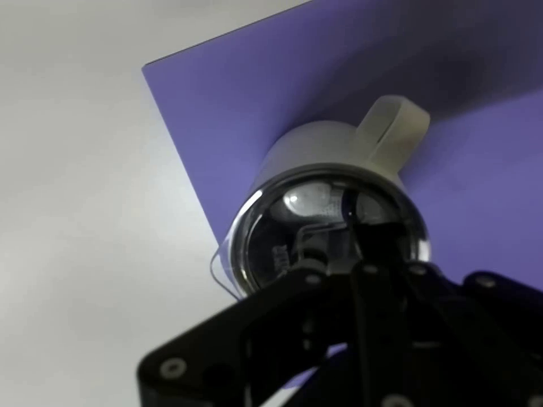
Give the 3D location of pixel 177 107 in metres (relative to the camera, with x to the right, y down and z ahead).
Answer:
(-0.058, -0.060, 0.263)

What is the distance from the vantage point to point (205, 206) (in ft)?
0.940

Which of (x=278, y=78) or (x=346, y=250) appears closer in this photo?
(x=346, y=250)

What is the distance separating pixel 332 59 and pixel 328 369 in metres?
0.196

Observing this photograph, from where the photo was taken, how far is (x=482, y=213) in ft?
0.877

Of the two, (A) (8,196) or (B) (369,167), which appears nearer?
(B) (369,167)

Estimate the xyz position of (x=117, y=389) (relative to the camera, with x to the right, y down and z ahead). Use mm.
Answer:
(-29, 36, 81)

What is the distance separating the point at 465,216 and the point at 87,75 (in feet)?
0.844

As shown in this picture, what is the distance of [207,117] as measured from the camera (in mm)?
263

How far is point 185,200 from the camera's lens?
28.8 centimetres

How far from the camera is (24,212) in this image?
30.5 cm

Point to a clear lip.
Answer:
(223, 273)

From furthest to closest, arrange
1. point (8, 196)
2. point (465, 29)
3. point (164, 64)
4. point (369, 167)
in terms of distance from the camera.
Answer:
point (8, 196)
point (164, 64)
point (465, 29)
point (369, 167)

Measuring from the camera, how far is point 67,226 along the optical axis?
0.306 metres

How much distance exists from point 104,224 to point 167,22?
0.475 ft

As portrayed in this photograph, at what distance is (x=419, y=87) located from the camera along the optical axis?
24.2 centimetres

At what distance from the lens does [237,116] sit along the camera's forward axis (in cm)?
26.1

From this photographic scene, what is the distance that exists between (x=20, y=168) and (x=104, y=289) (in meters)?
0.104
